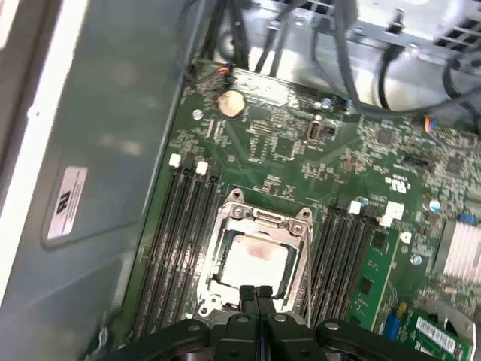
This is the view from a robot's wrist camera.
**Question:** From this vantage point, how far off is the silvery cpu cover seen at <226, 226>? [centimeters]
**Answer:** 22.5 cm

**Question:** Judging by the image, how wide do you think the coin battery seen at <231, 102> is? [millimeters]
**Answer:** 21 mm

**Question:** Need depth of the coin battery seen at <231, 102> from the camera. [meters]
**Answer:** 0.227 m

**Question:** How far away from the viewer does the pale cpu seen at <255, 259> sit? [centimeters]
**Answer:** 22.3 cm

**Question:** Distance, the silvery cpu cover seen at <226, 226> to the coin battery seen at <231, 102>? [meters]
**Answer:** 0.094 m

